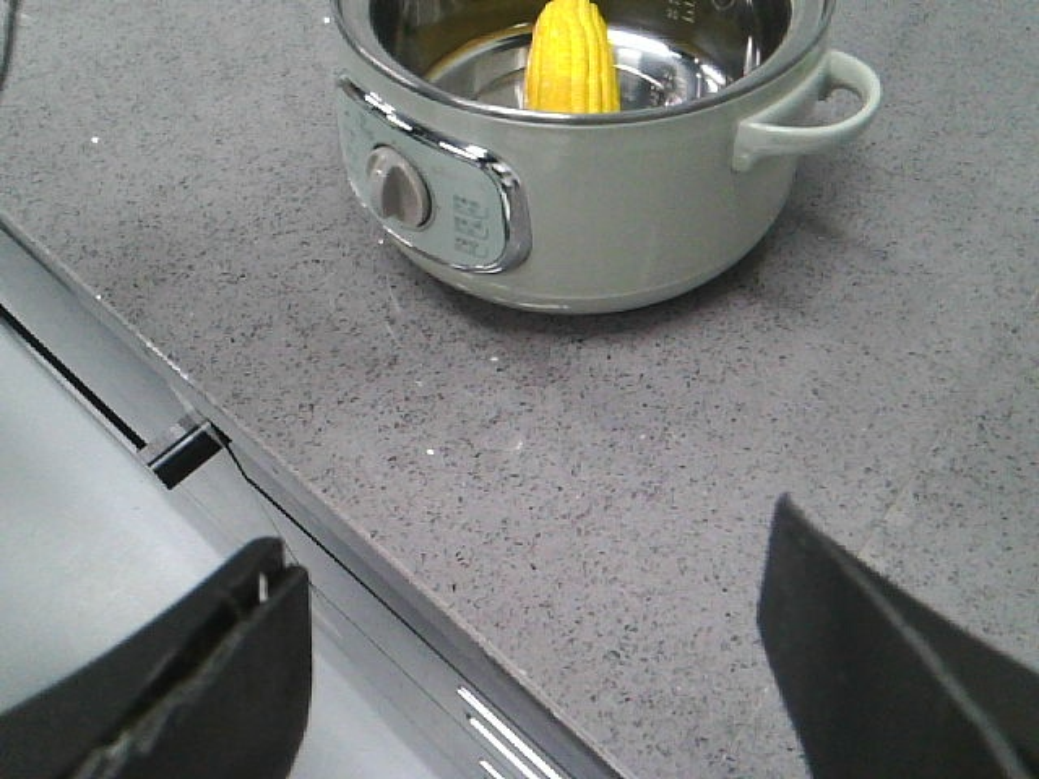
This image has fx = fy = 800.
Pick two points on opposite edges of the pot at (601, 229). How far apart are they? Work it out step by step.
Actual size ≈ 22.3 cm
Edge pixels: (341, 157), (797, 157)
Apparent size = 797 − 341 = 456 px
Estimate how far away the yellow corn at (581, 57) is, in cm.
41.9
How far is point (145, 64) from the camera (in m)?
0.582
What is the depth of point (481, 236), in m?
0.364
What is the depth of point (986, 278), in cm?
44.1
